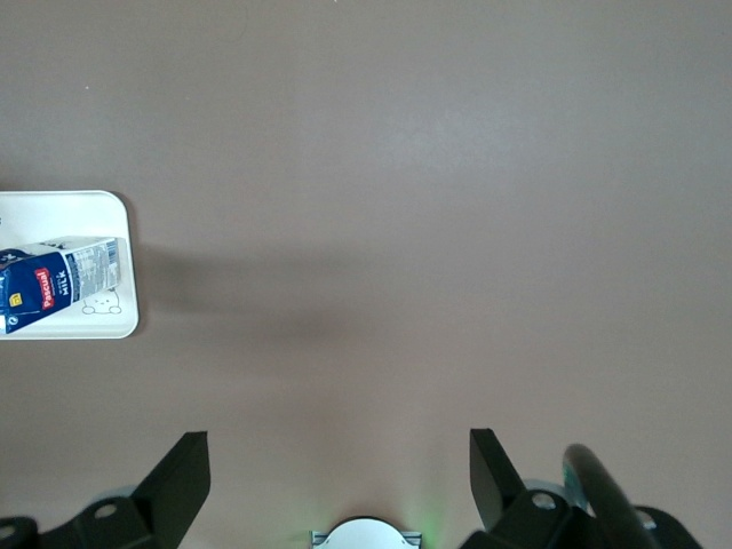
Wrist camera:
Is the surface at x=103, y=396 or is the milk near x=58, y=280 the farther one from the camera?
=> surface at x=103, y=396
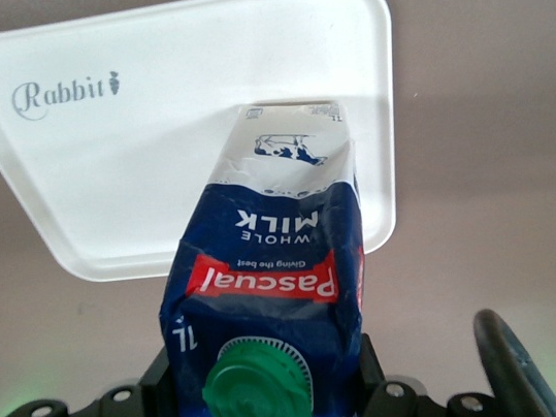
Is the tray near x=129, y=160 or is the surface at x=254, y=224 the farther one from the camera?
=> tray near x=129, y=160
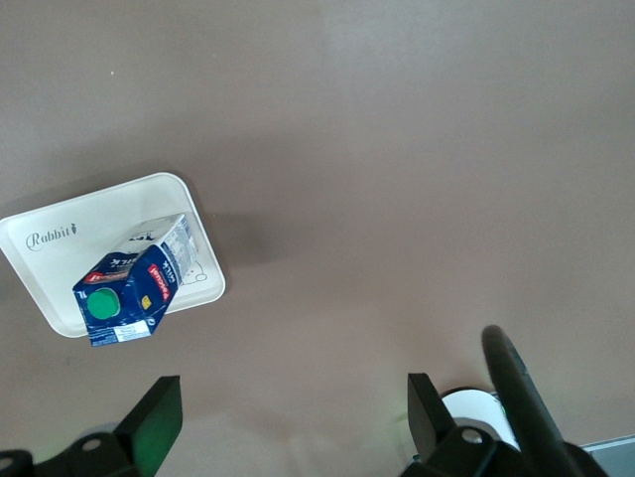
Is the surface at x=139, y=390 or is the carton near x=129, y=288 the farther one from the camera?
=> surface at x=139, y=390
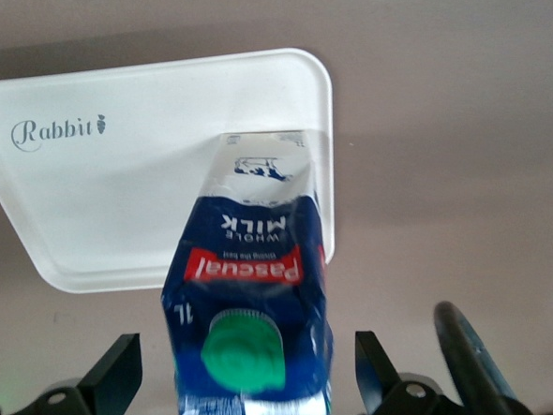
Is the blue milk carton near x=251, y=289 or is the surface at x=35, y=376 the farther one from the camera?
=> surface at x=35, y=376
